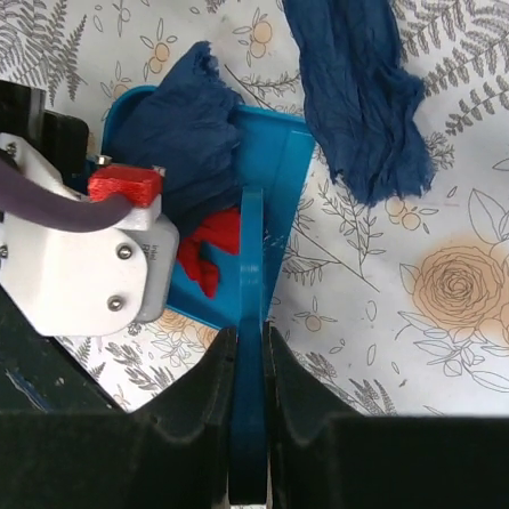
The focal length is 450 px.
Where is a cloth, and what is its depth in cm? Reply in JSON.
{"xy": [362, 99], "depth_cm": 19.5}
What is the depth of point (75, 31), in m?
0.264
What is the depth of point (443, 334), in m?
0.216
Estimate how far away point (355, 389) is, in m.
0.246
